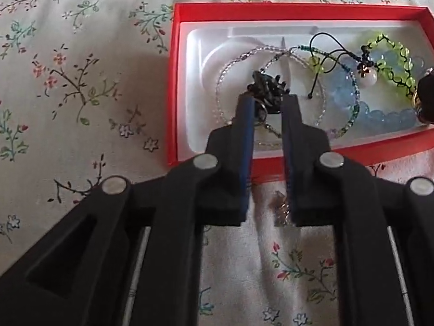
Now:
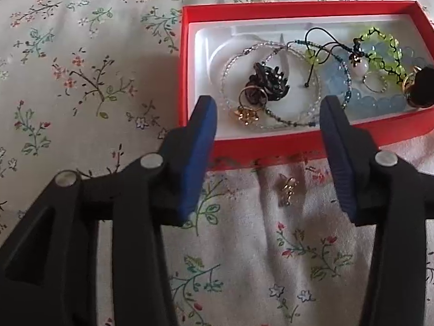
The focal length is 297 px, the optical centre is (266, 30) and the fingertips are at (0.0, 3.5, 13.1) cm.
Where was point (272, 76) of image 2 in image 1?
[272, 86]
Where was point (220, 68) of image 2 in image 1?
[214, 74]
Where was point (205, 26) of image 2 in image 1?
[199, 26]
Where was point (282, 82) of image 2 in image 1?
[284, 93]
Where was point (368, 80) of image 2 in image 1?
[376, 92]
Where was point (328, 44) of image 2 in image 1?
[335, 51]
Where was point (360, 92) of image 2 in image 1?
[368, 105]
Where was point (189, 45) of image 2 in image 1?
[181, 45]
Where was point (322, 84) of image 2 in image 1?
[327, 96]
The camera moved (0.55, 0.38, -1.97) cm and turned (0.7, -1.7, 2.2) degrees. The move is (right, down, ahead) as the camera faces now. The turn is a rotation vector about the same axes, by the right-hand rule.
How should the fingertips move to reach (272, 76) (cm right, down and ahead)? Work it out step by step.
In image 1: (272, 86)
Lens distortion: small
With the camera's turn undone = (272, 86) rotated by (-0.7, 1.7, -2.2) degrees = (283, 89)
Disparity in y = 89 - 76 = 13 px
Pixels from centre = 89 - 30 = 59 px
Depth = (focal length * move down - pixels from centre * move ahead) / disparity = (297 * 0.38 - 59 * (-1.97)) / 13 = (112.86 - (-116.23)) / 13 = 229.09 / 13 = 17.6 cm
Right of the camera = (x - centre x) * depth / focal length = (272 - 266) * 17.6 / 297 = 0.4 cm
Down from the camera = (y - centre y) * depth / focal length = (76 - 30) * 17.6 / 297 = 2.7 cm
Offset = (right, down, depth) - fingertips = (0.4, 2.7, 17.6) - (0.0, 3.5, 13.1) = (0.4, -0.8, 4.5) cm
Would closing now pinch that exact spot? no
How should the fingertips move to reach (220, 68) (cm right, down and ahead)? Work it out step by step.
In image 1: (214, 74)
Lens distortion: small
With the camera's turn undone = (214, 74) rotated by (-0.7, 1.7, -2.2) degrees = (225, 79)
Disparity in y = 79 - 68 = 11 px
Pixels from centre = 79 - 30 = 49 px
Depth = (focal length * move down - pixels from centre * move ahead) / disparity = (297 * 0.38 - 49 * (-1.97)) / 11 = (112.86 - (-96.53)) / 11 = 209.39 / 11 = 19.0 cm
Right of the camera = (x - centre x) * depth / focal length = (220 - 266) * 19.0 / 297 = -2.9 cm
Down from the camera = (y - centre y) * depth / focal length = (68 - 30) * 19.0 / 297 = 2.4 cm
Offset = (right, down, depth) - fingertips = (-2.9, 2.4, 19.0) - (0.0, 3.5, 13.1) = (-2.9, -1.1, 5.9) cm
Would closing now pinch that exact spot? no
